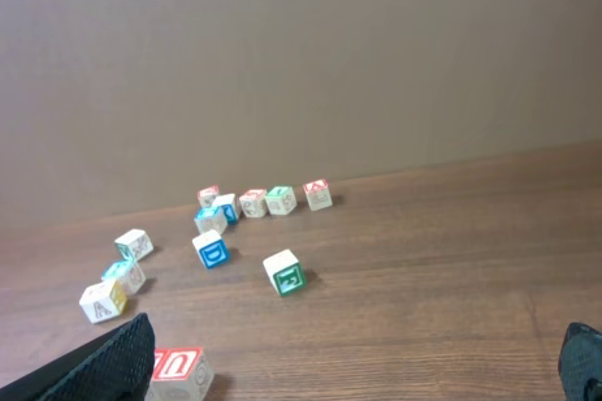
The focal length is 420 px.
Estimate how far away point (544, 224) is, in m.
0.438
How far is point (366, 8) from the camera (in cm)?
53.8
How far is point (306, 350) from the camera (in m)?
0.349
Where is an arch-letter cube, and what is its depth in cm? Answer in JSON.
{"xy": [103, 300], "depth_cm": 43.7}
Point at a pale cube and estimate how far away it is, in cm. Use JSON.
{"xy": [316, 189], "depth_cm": 56.9}
